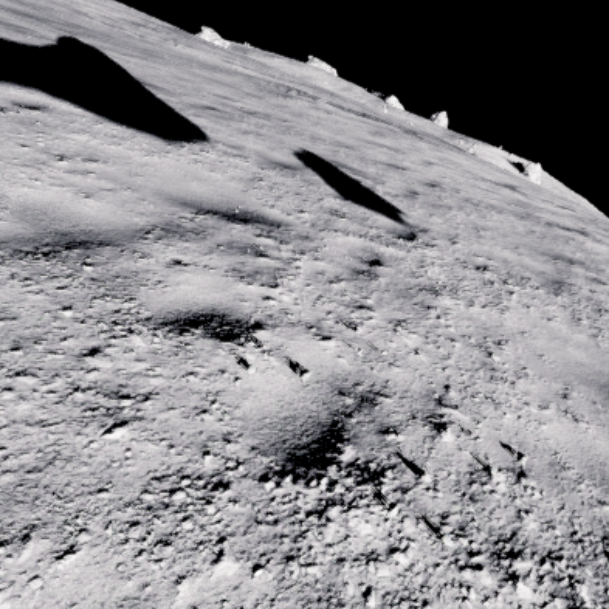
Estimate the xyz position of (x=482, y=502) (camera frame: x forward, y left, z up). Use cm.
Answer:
(255, -91, -99)

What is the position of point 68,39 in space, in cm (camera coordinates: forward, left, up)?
(1061, 503, 574)

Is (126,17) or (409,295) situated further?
(126,17)

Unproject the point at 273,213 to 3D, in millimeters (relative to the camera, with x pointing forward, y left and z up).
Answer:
(5233, 314, 988)

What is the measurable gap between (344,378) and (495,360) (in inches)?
61.4

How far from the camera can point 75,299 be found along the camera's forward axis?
2.90 meters

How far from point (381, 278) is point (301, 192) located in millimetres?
2081

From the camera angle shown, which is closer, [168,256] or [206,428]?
[206,428]

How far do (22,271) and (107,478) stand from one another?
1528mm

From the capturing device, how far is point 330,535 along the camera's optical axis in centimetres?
212

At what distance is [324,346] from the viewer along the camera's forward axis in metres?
3.33

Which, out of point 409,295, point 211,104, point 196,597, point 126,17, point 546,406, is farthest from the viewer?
point 126,17

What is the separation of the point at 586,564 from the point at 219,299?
2.52m

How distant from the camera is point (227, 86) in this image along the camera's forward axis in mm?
12540

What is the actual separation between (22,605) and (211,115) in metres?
8.19

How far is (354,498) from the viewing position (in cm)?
232

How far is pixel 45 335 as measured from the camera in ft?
8.48

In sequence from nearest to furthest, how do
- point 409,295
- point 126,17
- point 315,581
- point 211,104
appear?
point 315,581, point 409,295, point 211,104, point 126,17

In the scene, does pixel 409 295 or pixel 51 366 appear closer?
pixel 51 366

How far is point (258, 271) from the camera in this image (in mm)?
3942

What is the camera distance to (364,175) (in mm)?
8459

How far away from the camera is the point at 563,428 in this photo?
3399mm

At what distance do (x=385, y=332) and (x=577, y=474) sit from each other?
1538 mm
